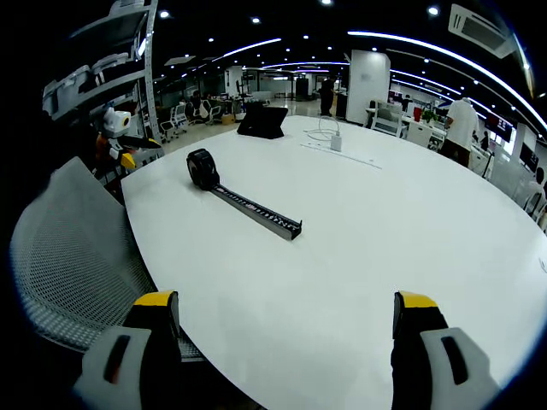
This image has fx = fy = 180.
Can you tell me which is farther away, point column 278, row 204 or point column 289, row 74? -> point column 289, row 74
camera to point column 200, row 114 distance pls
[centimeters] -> 447.8 centimeters
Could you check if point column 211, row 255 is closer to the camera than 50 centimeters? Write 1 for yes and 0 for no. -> 1
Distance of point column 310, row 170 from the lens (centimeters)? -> 45.6 centimeters
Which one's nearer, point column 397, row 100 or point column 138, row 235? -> point column 138, row 235
